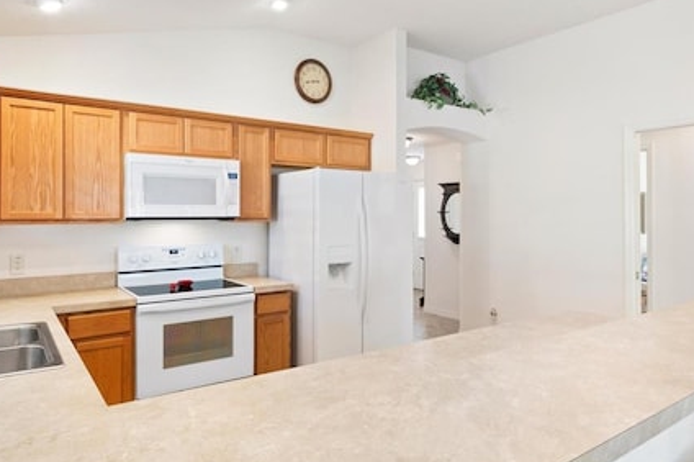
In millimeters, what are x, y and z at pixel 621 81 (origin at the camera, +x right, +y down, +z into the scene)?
(2093, -1147, 3717)

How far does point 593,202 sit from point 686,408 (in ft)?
10.9

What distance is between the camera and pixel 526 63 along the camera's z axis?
438cm

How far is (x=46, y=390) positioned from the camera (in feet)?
4.64

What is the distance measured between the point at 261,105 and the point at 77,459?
362 centimetres

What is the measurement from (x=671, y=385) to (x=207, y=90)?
362cm

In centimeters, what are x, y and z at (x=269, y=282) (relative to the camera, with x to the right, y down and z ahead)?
(-58, 38, 364)

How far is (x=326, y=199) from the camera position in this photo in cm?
348

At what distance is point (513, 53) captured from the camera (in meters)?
4.48

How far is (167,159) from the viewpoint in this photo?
3262mm

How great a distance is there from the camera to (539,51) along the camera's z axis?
14.0ft

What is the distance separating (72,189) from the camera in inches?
118

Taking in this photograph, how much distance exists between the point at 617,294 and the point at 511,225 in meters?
1.09

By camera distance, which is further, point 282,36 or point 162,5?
point 282,36

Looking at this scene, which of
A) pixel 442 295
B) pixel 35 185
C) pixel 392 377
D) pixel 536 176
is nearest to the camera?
pixel 392 377

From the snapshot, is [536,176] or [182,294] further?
[536,176]

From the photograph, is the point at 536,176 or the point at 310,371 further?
the point at 536,176

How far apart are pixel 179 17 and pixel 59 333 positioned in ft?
7.56

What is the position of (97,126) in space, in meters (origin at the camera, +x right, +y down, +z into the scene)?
(-1.59, -0.66, 3.09)

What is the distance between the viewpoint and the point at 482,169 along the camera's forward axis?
480 centimetres

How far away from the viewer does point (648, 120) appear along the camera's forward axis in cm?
355

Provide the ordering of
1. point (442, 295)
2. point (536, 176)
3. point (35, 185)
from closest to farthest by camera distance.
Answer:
point (35, 185)
point (536, 176)
point (442, 295)

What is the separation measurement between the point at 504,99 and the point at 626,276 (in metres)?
1.91
